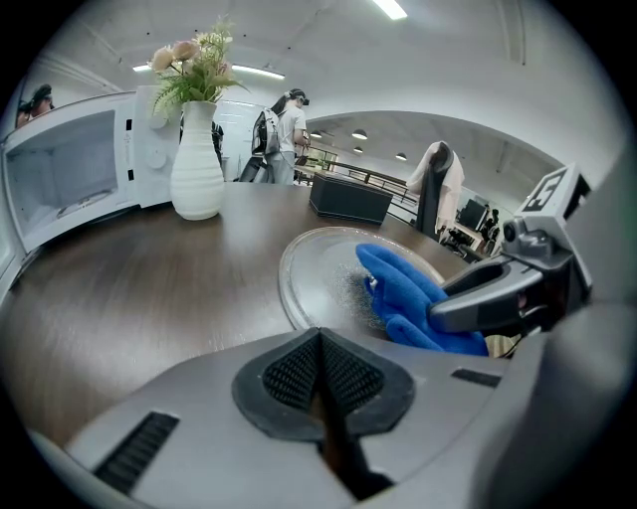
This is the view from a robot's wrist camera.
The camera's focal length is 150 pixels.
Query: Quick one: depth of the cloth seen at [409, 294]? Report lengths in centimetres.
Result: It's roughly 12.0 centimetres from the lens.
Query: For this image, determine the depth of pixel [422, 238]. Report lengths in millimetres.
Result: Around 449 millimetres.
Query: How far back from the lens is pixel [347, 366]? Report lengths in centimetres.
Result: 6.9 centimetres.
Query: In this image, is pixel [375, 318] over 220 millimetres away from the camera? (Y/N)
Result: N
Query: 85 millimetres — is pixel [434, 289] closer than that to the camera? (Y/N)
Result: N
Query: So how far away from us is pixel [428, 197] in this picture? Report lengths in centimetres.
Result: About 51.6 centimetres from the camera.
